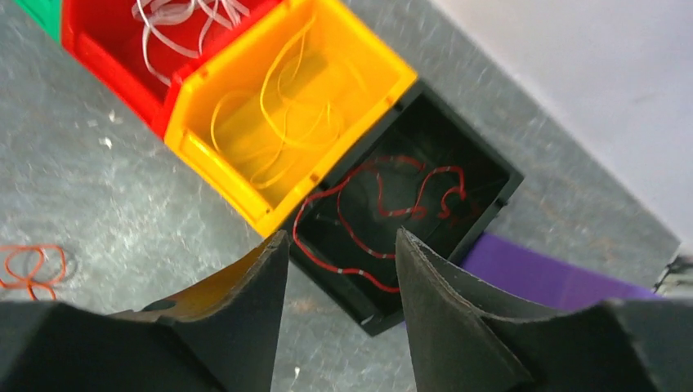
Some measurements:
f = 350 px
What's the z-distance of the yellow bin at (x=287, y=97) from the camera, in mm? 348
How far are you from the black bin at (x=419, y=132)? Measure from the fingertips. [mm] 216
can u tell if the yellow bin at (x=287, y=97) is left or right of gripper left
